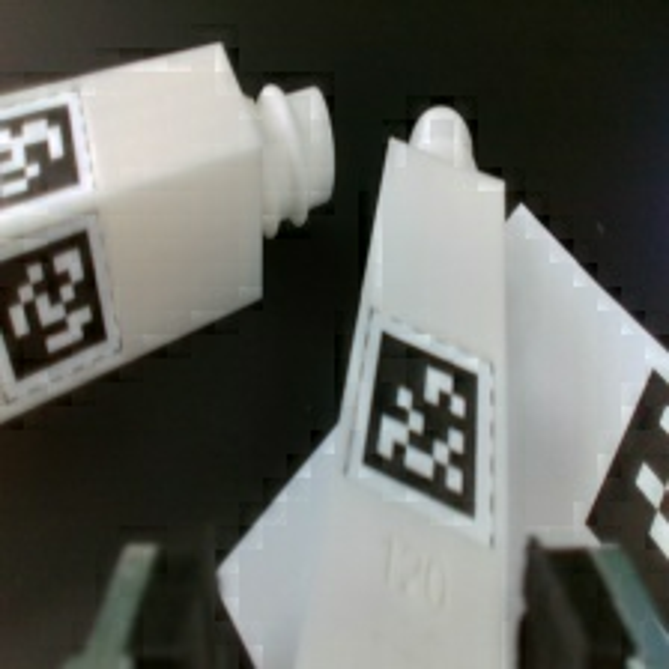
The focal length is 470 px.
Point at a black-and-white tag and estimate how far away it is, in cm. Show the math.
Position in the image: (422, 425)
Edges: (358, 419), (491, 436)
Apparent span = √((491 − 358)² + (436 − 419)²) = 134 px
Real span ≈ 2.5 cm
Depth = focal length × real span ÷ apparent span = 470 × 2.5 ÷ 134 = 8.8 cm
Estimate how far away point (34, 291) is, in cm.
10.4
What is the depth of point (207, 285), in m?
0.127
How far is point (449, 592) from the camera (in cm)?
7.4
